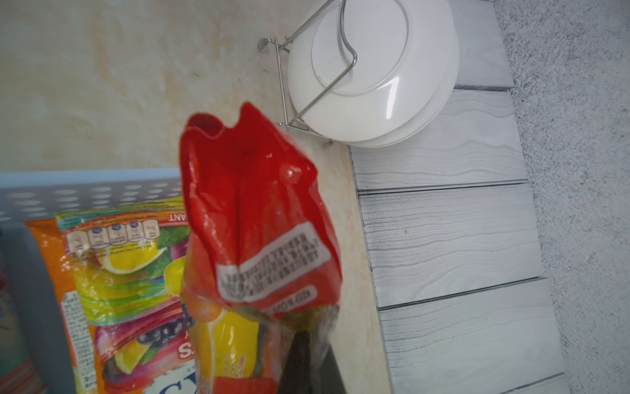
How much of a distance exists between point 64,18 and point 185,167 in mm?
234

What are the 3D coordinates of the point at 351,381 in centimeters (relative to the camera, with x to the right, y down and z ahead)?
(6.5, 25.1, 34.6)

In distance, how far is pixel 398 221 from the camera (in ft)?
1.31

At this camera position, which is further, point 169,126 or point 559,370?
point 559,370

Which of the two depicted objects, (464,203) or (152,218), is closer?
(152,218)

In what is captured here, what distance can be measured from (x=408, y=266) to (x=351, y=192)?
15.9 centimetres

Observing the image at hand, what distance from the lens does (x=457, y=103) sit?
334 millimetres

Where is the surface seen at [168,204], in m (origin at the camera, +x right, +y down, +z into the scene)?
(-0.098, -0.004, 0.151)

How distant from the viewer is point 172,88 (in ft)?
0.75

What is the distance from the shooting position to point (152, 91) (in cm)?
21.5

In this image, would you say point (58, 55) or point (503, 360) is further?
point (503, 360)

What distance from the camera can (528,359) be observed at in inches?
11.98

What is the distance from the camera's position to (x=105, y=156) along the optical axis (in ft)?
0.60

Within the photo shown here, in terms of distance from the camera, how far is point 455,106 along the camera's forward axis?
1.100 feet

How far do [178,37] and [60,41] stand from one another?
0.315ft

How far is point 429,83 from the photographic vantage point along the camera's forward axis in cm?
23.7

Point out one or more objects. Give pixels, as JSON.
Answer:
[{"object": "red bag", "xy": [259, 191]}]

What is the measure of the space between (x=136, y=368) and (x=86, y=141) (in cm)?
16.6
